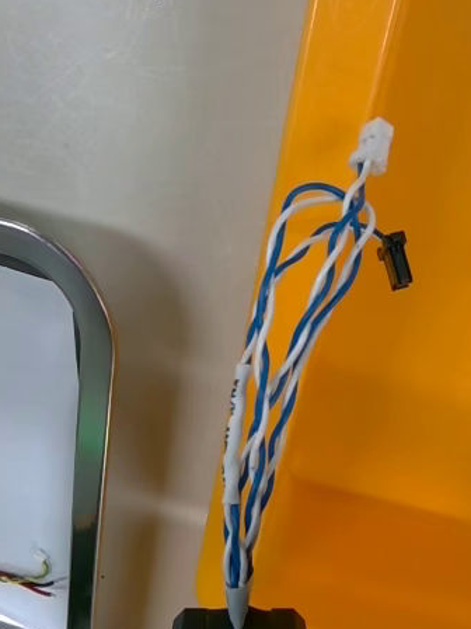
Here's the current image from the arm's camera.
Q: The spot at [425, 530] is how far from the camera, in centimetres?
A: ~20.5 centimetres
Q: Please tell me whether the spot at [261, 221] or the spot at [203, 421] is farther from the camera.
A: the spot at [203, 421]
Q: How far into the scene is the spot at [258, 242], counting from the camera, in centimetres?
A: ~19.0 centimetres
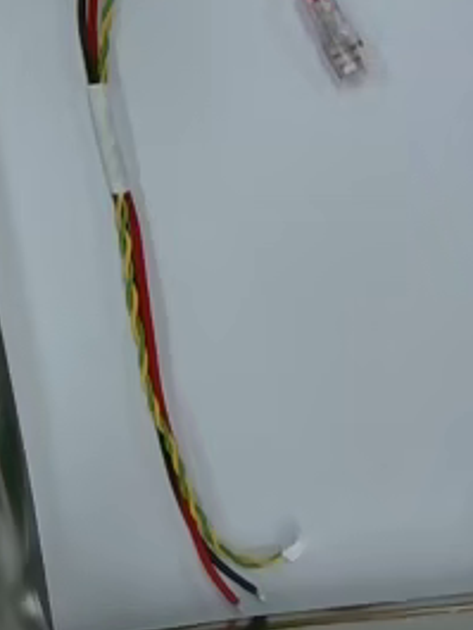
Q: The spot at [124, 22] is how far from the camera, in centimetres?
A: ~20.0 centimetres
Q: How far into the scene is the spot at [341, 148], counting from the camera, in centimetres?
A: ~20.4 centimetres
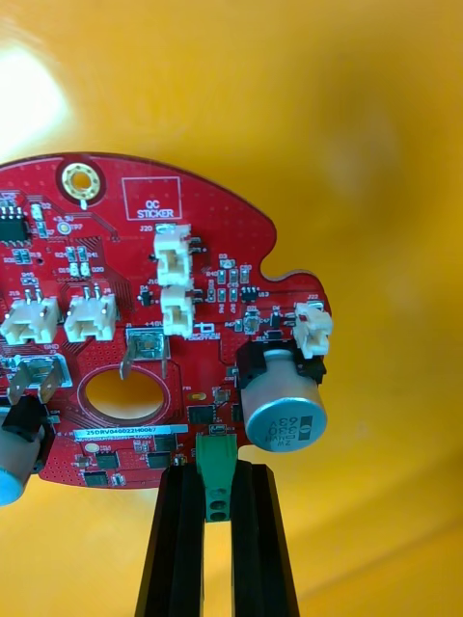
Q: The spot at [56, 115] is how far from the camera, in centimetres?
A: ~8.8 centimetres
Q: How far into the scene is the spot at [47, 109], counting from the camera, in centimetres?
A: ~8.7 centimetres
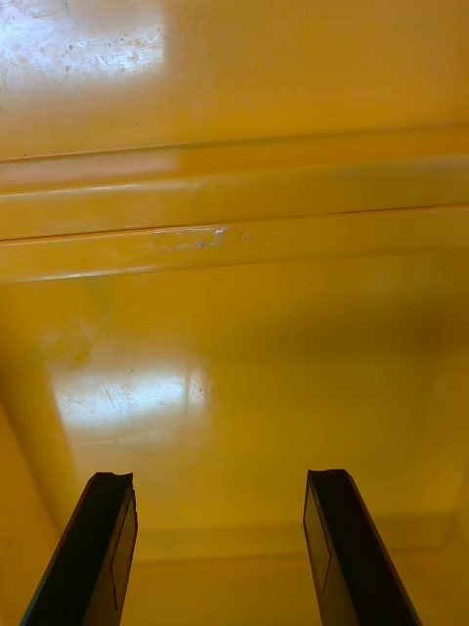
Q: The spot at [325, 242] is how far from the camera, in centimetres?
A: ~12.3 centimetres
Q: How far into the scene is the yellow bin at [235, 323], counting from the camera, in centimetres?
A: ~21.0 centimetres
